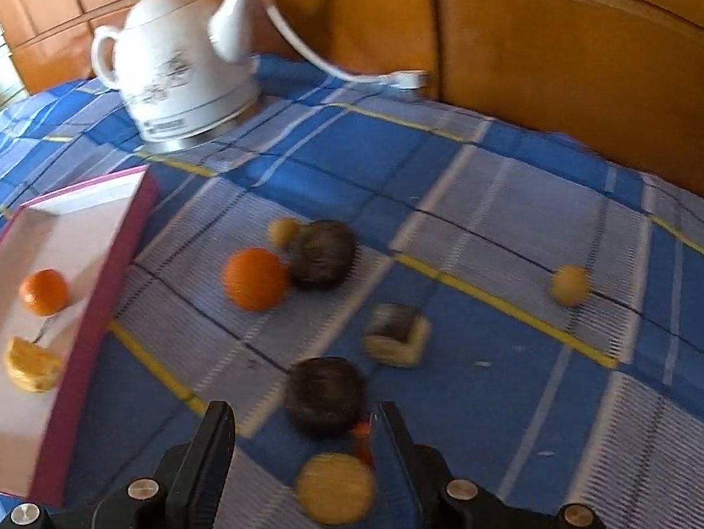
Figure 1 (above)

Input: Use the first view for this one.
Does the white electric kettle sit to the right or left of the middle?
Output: left
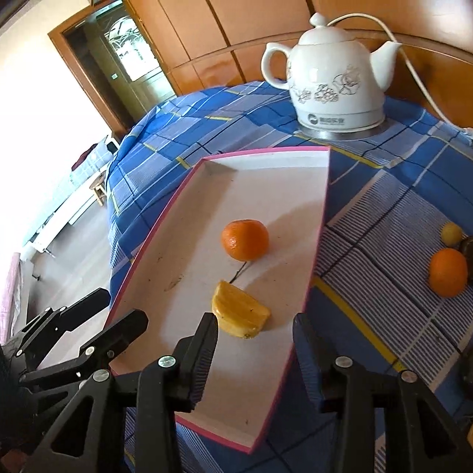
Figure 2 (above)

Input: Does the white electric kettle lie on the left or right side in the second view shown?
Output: right
